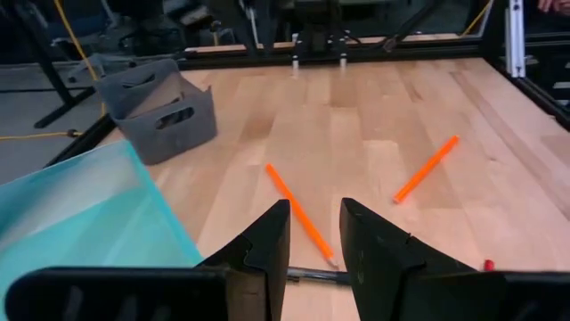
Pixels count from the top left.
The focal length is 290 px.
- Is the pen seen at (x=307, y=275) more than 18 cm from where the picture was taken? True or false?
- true
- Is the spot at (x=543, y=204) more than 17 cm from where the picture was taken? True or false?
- true
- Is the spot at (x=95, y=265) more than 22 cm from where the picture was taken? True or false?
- true
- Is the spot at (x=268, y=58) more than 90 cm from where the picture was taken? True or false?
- false
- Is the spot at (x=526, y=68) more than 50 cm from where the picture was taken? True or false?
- true
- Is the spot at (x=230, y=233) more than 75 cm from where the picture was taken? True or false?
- false
